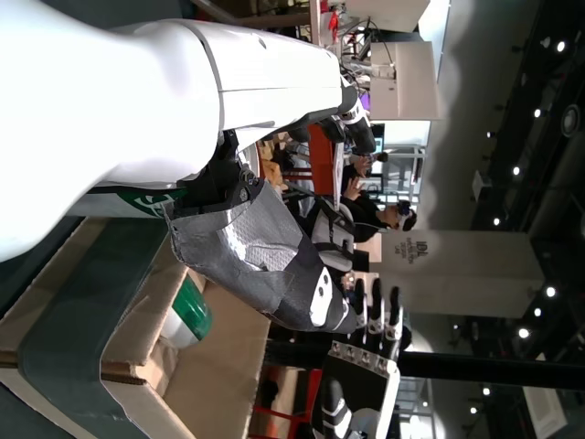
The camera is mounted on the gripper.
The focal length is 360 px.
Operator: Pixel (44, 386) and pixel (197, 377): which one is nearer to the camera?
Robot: pixel (44, 386)
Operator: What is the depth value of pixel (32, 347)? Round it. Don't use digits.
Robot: eighteen centimetres
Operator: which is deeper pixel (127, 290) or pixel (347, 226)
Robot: pixel (347, 226)
